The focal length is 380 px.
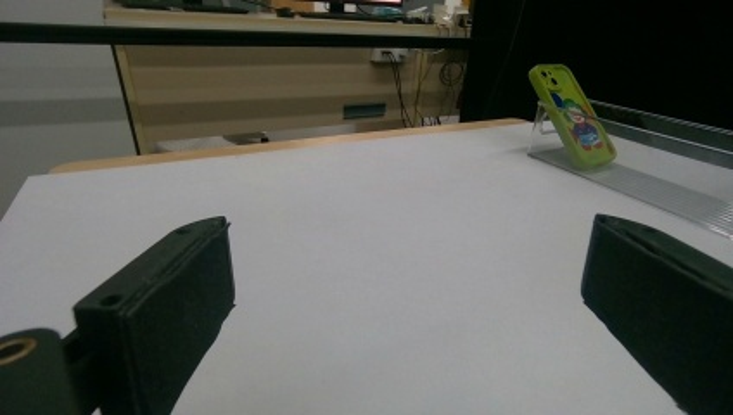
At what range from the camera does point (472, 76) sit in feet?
5.19

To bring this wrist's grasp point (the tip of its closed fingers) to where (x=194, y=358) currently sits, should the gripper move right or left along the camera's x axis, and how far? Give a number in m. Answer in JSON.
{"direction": "left", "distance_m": 0.044}

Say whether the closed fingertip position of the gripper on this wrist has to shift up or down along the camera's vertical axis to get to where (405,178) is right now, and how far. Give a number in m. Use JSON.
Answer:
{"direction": "up", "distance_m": 0.038}

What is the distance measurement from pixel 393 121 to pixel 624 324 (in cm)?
176.6

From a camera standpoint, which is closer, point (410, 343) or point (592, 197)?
point (410, 343)

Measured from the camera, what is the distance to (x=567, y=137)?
461 millimetres

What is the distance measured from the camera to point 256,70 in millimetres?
1401

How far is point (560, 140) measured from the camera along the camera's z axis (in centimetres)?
47.0

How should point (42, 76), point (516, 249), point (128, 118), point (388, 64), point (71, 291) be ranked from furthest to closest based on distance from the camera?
point (388, 64), point (128, 118), point (42, 76), point (516, 249), point (71, 291)

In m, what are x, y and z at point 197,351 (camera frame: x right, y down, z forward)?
(-0.034, 0.029, 0.075)

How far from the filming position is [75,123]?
46.96 inches

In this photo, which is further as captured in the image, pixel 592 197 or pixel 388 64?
pixel 388 64

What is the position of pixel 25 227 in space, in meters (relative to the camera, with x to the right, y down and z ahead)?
(-0.263, 0.016, 0.286)

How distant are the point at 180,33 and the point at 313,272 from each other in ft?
3.26

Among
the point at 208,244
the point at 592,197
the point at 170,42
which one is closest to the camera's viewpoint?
the point at 208,244

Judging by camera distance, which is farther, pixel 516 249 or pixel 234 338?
pixel 516 249

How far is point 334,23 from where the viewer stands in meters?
1.47

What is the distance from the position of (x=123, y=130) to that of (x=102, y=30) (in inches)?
17.67

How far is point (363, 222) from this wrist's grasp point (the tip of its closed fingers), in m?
0.21

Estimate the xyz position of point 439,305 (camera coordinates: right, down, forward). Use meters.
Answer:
(0.047, 0.062, 0.236)

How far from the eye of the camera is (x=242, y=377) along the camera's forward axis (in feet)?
0.59

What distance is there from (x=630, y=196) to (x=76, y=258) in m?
0.52

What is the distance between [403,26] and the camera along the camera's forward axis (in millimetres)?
1589

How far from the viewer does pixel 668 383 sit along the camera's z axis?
0.230 ft

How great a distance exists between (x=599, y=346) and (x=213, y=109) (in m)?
1.45

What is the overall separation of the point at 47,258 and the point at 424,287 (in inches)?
10.15

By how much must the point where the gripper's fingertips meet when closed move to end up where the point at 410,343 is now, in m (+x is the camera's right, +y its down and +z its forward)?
(0.014, 0.069, 0.095)
